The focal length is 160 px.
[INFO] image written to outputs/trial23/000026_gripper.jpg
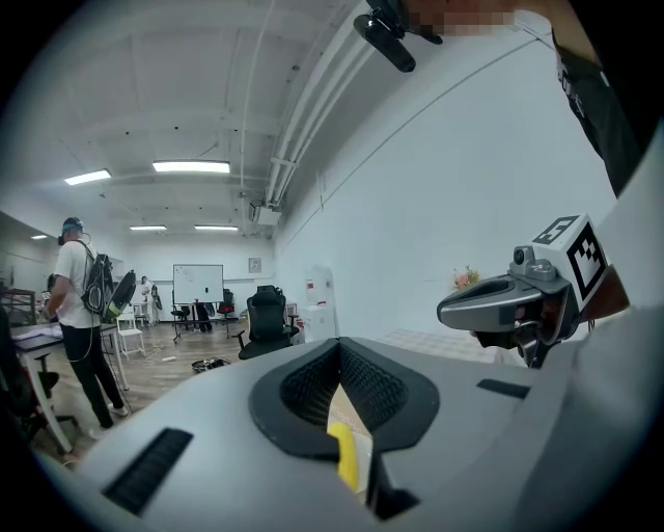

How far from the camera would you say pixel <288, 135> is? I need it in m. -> 1.44
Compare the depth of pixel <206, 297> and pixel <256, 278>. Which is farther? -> pixel <256, 278>
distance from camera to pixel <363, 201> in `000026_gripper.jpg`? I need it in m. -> 1.32
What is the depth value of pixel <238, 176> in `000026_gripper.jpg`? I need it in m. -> 2.64
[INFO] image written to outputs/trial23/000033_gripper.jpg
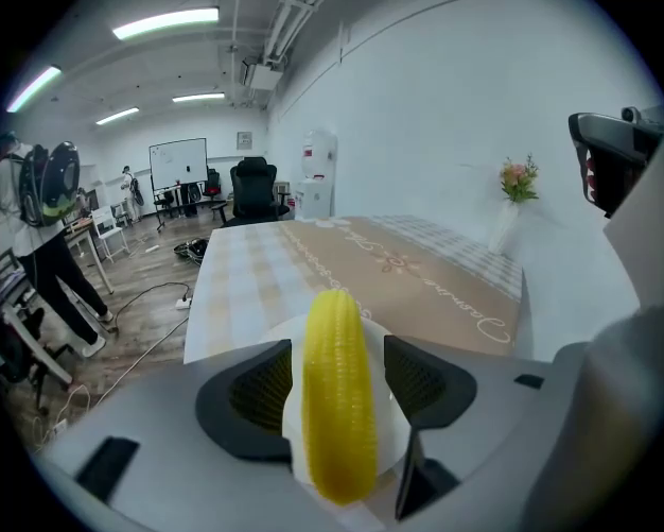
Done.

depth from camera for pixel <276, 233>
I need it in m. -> 0.41
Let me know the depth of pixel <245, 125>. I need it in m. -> 3.53
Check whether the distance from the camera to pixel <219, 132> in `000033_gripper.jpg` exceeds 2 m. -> Yes
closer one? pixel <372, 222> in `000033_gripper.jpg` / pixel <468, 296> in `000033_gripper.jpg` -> pixel <468, 296> in `000033_gripper.jpg`
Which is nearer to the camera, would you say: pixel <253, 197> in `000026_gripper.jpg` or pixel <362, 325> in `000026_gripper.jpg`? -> pixel <362, 325> in `000026_gripper.jpg`
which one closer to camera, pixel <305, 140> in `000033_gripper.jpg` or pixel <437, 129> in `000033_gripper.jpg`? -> pixel <437, 129> in `000033_gripper.jpg`
